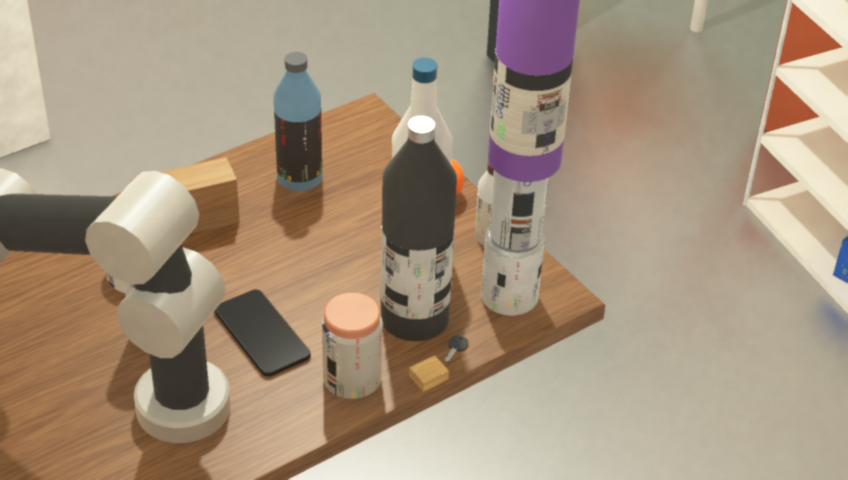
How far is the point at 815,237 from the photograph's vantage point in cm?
308.4

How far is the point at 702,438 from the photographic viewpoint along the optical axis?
271.3 cm

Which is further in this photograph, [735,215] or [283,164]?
[735,215]

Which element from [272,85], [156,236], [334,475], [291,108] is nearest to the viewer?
[156,236]

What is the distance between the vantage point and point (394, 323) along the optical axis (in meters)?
1.954

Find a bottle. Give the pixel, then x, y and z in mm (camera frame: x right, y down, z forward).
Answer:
(298, 126), at (-168, -152, 2094)

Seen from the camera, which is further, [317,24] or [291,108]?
[317,24]

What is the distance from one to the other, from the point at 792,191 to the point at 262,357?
5.241 ft

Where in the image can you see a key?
(456, 346)

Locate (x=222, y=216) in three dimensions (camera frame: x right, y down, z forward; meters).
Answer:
(-0.270, -0.032, 2.101)

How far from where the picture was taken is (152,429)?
1.822 metres

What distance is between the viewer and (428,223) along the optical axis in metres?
1.832

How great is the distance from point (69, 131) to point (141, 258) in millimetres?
1721

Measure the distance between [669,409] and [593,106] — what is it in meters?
0.875

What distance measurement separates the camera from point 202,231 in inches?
82.81

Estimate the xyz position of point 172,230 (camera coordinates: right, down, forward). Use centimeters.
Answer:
(-26.8, -1.0, 166.5)

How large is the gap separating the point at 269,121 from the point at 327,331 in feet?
5.118

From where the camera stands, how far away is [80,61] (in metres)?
3.472

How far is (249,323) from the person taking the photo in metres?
1.967
